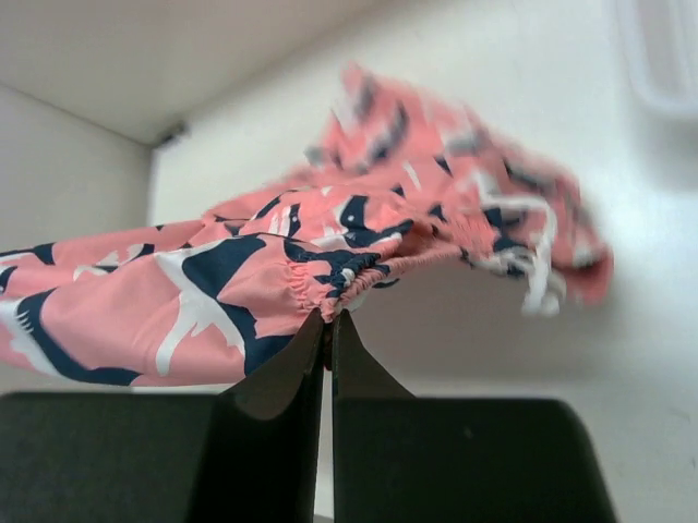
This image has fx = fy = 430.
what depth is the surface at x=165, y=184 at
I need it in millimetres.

It's roughly 962 mm from the lens.

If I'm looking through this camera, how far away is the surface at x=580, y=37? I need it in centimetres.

47.4 cm or so.

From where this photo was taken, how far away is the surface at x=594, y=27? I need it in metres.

The surface at x=594, y=27 sits about 0.466 m away.

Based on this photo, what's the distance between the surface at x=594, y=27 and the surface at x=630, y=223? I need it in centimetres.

About 23.0 cm.

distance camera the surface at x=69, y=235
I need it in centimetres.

Close to 84.2 cm.

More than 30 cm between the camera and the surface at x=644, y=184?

yes

